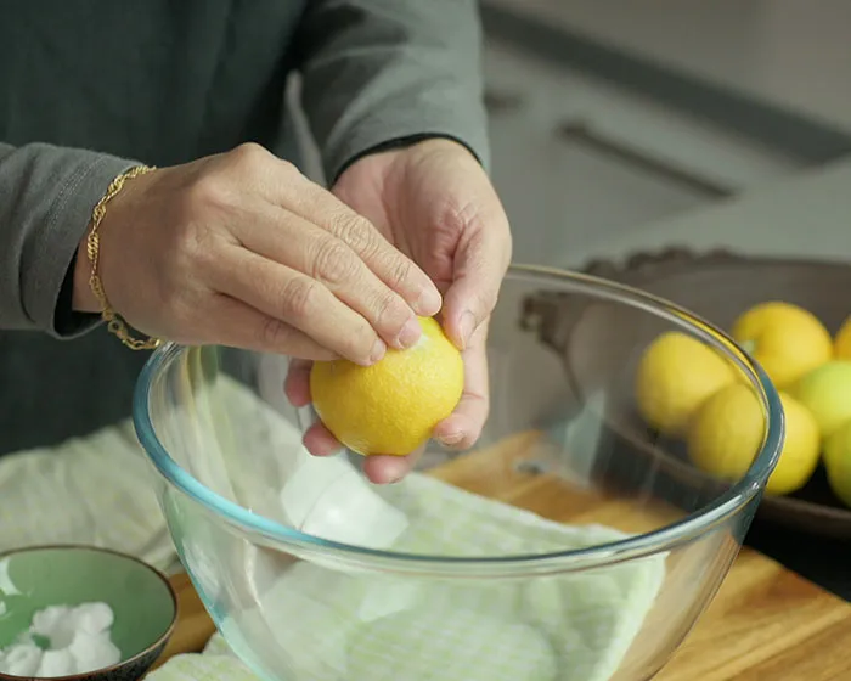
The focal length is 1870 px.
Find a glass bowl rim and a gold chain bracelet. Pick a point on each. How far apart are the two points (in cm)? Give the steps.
Glass bowl rim: pixel (527, 561), depth ≈ 68.9 cm
Gold chain bracelet: pixel (95, 255), depth ≈ 81.6 cm
Offset across the image ≈ 21.7 cm
Depth offset = 81.6 - 68.9 = 12.7 cm
Distance = sqrt(offset across the image^2 + depth offset^2) = sqrt(21.7^2 + 12.7^2) = 25.1 cm
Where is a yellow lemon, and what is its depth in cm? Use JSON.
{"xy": [390, 394], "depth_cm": 82.0}
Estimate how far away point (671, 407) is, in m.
0.948
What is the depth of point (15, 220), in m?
0.838
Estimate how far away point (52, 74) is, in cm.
111.4
